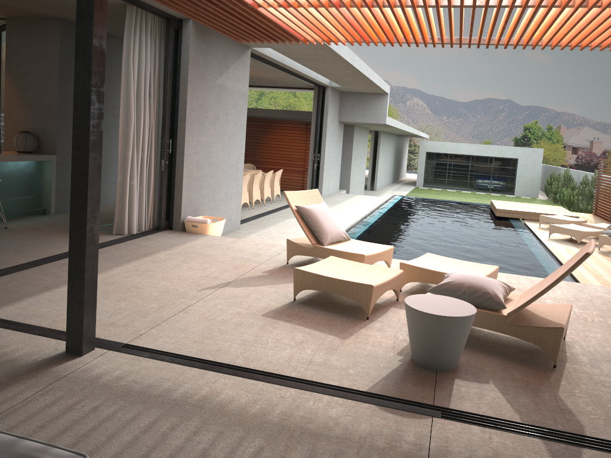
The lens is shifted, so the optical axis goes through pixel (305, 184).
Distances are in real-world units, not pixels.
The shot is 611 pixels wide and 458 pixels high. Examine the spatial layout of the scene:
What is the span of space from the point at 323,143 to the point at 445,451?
514 inches

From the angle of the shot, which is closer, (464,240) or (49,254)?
(49,254)

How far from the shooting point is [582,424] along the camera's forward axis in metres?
2.87

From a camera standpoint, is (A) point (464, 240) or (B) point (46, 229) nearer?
(B) point (46, 229)

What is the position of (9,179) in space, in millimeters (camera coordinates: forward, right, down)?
(7410, -4163, -78)

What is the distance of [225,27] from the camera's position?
264 inches

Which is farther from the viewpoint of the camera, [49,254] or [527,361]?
[49,254]

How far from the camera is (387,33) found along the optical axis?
6.53m

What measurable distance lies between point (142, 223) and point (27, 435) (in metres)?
4.94

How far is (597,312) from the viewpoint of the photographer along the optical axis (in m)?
5.00

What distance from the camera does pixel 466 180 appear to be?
1215 inches

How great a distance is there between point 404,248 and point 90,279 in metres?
6.50

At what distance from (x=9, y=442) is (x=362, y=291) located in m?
3.02

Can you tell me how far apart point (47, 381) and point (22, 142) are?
5.86m

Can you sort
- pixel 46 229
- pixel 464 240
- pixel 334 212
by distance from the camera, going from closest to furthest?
pixel 46 229 → pixel 464 240 → pixel 334 212

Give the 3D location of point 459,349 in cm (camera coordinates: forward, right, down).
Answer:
(344, 100, 107)

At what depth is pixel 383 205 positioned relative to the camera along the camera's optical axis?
15021 mm

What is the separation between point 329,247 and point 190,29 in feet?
12.1

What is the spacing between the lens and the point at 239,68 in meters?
8.95

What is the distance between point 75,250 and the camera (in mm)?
3191

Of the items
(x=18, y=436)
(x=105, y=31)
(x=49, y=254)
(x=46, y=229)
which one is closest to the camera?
(x=18, y=436)

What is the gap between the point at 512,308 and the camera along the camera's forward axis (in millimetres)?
4007

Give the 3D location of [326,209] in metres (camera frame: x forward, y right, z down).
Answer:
(6.20, 0.24, 0.29)
